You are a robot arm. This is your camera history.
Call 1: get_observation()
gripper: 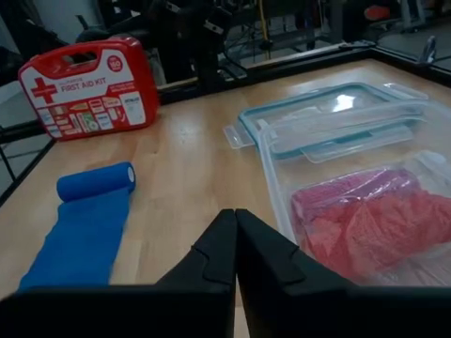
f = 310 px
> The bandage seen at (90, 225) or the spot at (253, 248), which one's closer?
spot at (253, 248)
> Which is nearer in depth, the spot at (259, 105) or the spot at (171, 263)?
spot at (171, 263)
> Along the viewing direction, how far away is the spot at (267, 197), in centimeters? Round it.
35
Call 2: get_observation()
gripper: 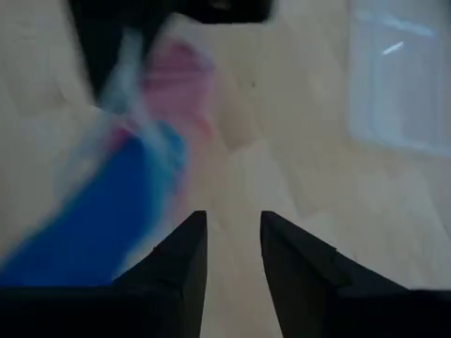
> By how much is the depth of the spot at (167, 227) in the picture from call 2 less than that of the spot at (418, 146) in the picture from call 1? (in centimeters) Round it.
9
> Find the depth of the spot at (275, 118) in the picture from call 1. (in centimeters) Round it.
52
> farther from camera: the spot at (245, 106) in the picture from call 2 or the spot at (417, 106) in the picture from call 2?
spot at (417, 106) in the picture from call 2
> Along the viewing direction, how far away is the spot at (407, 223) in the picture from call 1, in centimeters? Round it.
23
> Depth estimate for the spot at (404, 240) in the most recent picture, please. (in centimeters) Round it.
38
